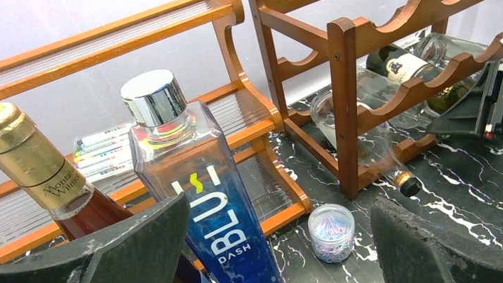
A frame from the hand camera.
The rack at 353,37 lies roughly 9 inches from the fingertips.
